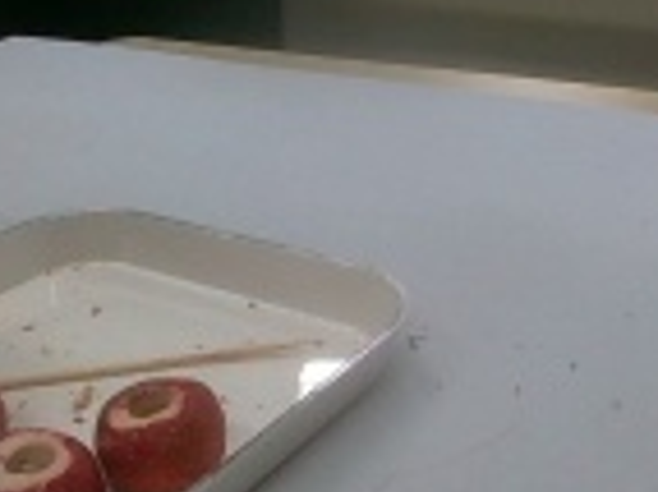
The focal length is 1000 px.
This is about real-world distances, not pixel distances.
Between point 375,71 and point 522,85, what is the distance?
3.78 inches

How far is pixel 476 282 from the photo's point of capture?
1.043ft

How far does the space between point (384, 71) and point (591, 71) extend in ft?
3.462

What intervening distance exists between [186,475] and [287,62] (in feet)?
1.590

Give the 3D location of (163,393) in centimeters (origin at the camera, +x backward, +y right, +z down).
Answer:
(-22.4, -3.8, 3.4)

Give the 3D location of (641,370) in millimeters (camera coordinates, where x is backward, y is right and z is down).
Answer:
(-265, 83, 33)

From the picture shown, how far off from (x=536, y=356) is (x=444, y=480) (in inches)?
2.39

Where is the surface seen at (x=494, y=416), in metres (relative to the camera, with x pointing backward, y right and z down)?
(-0.250, 0.041, 0.043)

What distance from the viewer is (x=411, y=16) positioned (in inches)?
68.45

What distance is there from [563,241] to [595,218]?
22mm

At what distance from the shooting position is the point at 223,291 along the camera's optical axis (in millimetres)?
316

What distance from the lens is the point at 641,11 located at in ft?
5.013

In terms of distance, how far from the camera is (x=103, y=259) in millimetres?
345

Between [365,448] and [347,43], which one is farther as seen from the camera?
[347,43]

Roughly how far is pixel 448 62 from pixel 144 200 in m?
1.381

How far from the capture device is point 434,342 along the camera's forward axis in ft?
0.937

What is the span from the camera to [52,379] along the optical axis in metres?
0.271

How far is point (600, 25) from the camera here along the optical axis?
5.148 feet

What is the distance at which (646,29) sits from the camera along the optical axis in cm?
153.4
